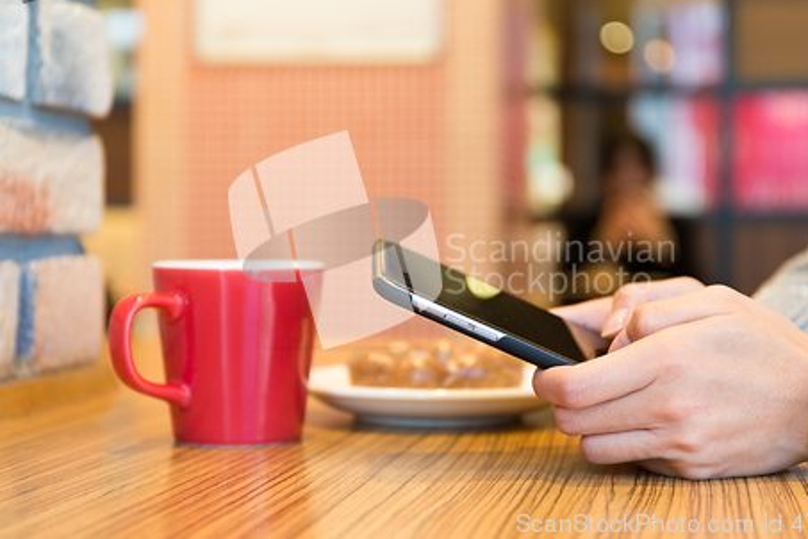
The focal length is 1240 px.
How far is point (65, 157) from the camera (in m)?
0.886
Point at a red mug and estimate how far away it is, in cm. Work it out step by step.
Pixel: (225, 350)
Edges: (134, 295), (305, 400)
Apparent size = √((305 − 134)² + (400 − 295)²) = 201 px
Real size ≈ 12.0 cm
Depth = focal length × real size / apparent size = 1240 × 12.0 / 201 = 74.0 cm
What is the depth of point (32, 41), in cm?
84.0
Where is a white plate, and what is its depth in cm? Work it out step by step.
Pixel: (423, 400)
Edges: (311, 391), (544, 406)
Apparent size = √((544 − 311)² + (406 − 391)²) = 233 px
Real size ≈ 15.2 cm
Depth = focal length × real size / apparent size = 1240 × 15.2 / 233 = 80.9 cm
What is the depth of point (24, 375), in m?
0.840
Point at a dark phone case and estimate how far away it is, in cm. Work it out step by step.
Pixel: (500, 345)
Edges: (373, 275), (571, 364)
Apparent size = √((571 − 373)² + (364 − 275)²) = 217 px
Real size ≈ 11.9 cm
Depth = focal length × real size / apparent size = 1240 × 11.9 / 217 = 68.0 cm
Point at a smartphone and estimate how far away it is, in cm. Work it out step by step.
Pixel: (478, 309)
Edges: (371, 261), (593, 356)
Apparent size = √((593 − 371)² + (356 − 261)²) = 241 px
Real size ≈ 13.4 cm
Depth = focal length × real size / apparent size = 1240 × 13.4 / 241 = 68.9 cm
